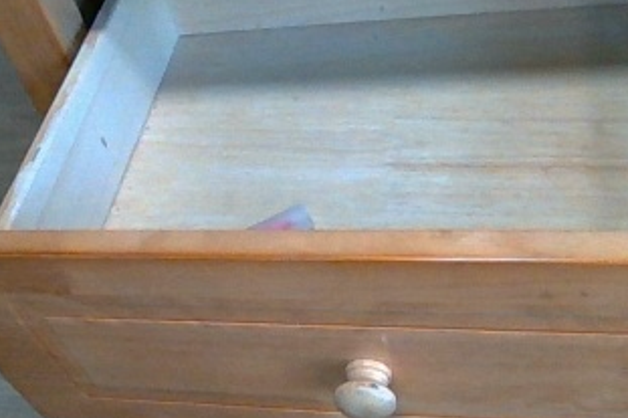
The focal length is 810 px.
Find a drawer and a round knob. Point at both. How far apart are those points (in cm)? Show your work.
Drawer: pixel (564, 162), depth ≈ 42.3 cm
Round knob: pixel (366, 398), depth ≈ 31.7 cm
Offset across the image ≈ 16.2 cm
Depth offset = 42.3 − 31.7 = 10.6 cm
Distance = √(offset across the image² + depth offset²) = √(16.2² + 10.6²) = 19.4 cm
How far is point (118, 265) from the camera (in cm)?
30.5
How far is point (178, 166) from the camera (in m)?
0.481
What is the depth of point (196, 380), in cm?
36.7
